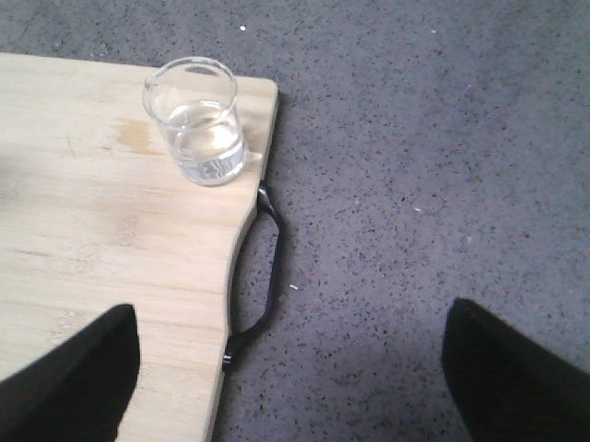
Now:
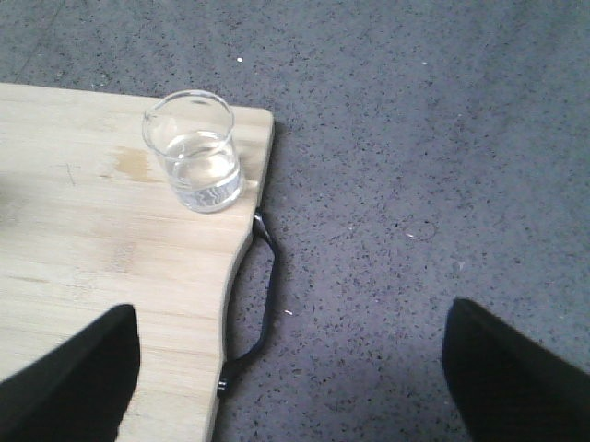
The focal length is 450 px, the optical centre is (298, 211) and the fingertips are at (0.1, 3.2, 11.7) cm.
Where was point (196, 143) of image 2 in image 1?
[198, 114]
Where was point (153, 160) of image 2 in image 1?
[155, 132]
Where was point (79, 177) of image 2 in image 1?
[80, 149]
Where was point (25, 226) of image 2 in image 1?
[26, 200]
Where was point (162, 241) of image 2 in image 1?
[165, 215]
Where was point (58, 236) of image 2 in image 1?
[60, 209]
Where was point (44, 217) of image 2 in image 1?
[45, 190]
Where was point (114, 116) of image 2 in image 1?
[115, 87]
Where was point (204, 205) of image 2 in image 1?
[207, 178]
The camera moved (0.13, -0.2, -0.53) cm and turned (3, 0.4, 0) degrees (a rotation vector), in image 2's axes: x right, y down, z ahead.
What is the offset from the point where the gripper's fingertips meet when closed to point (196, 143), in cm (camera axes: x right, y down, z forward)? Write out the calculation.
In image 1: (198, 114)
Lens distortion: small
Corrected for the turn = (198, 114) rotated by (-3, -0.4, 0) degrees = (196, 138)
Disparity in y = 138 - 143 = -5 px, too small to triangulate
Depth ≈ 27.0 cm
Right of the camera = (x - centre x) · depth / focal length = (196 - 298) · 27.0 / 450 = -6.1 cm
Down from the camera = (y - centre y) · depth / focal length = (143 - 211) · 27.0 / 450 = -4.1 cm
Offset = (right, down, depth) - fingertips = (-6.1, -4.1, 27.0) - (0.1, 3.2, 11.7) = (-6.2, -7.3, 15.3) cm
Between the fingers? no
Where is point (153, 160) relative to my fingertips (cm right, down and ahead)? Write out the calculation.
In image 1: (155, 132)
Lens distortion: small
Corrected for the turn = (155, 132) rotated by (-3, -0.4, 0) degrees = (153, 156)
Disparity in y = 156 - 160 = -4 px, too small to triangulate
Depth ≈ 30.4 cm
Right of the camera = (x - centre x) · depth / focal length = (153 - 298) · 30.4 / 450 = -9.8 cm
Down from the camera = (y - centre y) · depth / focal length = (160 - 211) · 30.4 / 450 = -3.4 cm
Offset = (right, down, depth) - fingertips = (-9.8, -3.4, 30.4) - (0.1, 3.2, 11.7) = (-9.9, -6.6, 18.7) cm
Between the fingers? no
